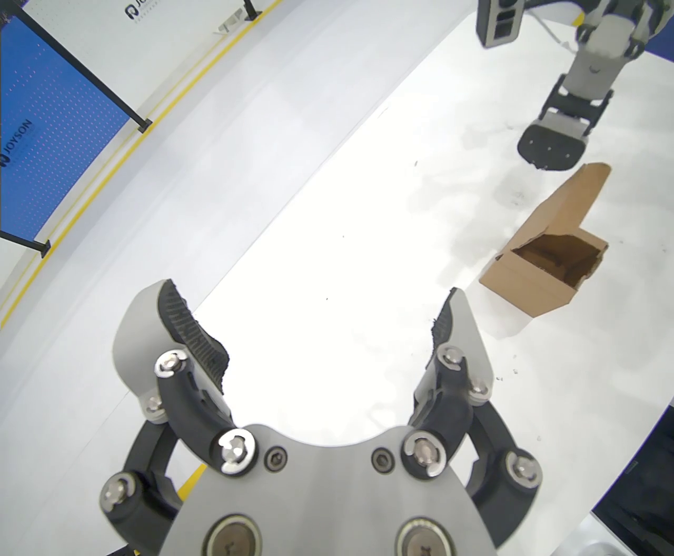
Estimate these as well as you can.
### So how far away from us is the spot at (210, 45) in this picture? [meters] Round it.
roughly 2.1 m

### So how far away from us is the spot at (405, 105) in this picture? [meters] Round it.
roughly 0.5 m

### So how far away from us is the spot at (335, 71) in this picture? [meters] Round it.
roughly 1.6 m

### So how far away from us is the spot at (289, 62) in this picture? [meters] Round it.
roughly 1.8 m

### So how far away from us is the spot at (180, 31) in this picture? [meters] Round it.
roughly 1.9 m

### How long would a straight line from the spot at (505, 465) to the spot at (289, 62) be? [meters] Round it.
roughly 2.4 m

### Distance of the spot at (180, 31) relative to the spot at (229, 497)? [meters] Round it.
roughly 3.1 m

